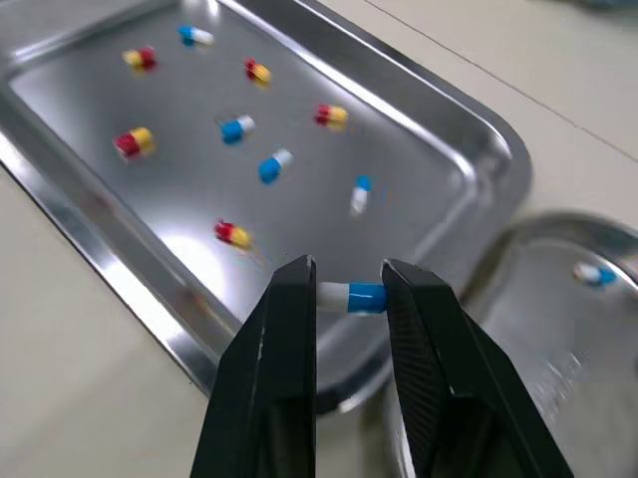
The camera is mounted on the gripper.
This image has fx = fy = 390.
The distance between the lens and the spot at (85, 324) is 7 inches.
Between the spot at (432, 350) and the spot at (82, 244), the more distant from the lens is the spot at (82, 244).
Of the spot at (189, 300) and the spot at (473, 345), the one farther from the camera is the spot at (189, 300).
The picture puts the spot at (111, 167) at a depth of 8 inches.
